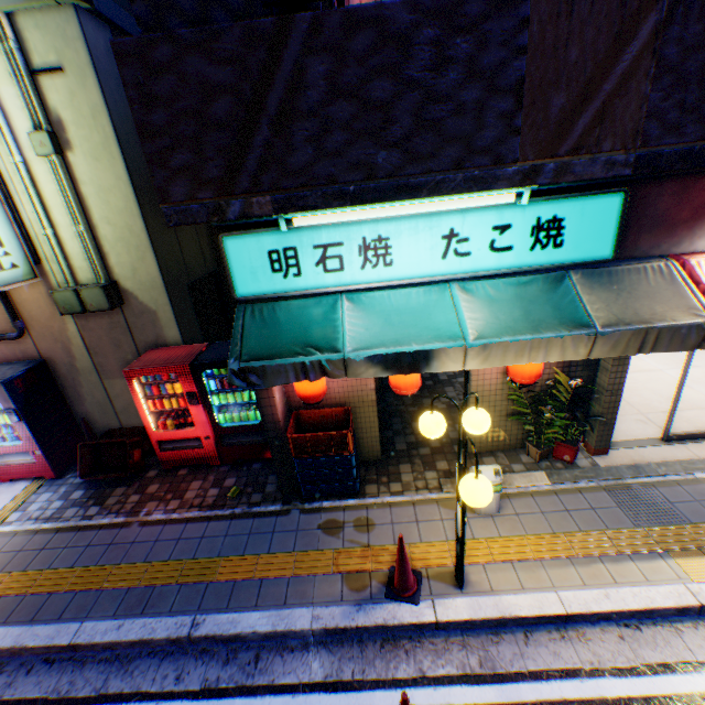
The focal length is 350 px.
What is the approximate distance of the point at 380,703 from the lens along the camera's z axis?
3.40 meters

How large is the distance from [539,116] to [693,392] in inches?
291

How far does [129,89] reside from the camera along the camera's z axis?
254 cm

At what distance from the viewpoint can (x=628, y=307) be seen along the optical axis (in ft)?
12.6

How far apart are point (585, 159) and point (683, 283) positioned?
7.48 ft

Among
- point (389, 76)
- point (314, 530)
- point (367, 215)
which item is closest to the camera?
point (389, 76)

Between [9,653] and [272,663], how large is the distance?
314 centimetres

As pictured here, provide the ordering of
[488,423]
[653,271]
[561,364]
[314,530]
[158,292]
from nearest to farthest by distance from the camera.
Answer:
[488,423]
[653,271]
[314,530]
[561,364]
[158,292]

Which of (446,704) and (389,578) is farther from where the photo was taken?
(389,578)

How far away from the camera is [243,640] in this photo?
13.0ft

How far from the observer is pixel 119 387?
22.6ft

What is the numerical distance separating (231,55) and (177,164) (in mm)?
845

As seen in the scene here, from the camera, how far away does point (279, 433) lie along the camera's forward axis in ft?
17.1

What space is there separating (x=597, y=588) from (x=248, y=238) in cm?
551

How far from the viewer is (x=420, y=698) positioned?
3.40 meters

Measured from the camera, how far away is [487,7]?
7.71 feet

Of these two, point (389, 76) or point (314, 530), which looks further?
point (314, 530)

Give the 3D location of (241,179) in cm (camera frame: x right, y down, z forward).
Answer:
(-87, -136, 277)

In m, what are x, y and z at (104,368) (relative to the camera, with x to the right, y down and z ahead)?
(-4.74, 0.30, 6.73)

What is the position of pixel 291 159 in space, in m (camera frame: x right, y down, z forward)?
(-0.47, -1.49, 2.71)

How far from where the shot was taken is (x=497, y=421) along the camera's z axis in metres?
5.85

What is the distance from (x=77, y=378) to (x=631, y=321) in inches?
349

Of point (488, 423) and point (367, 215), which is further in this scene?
point (488, 423)
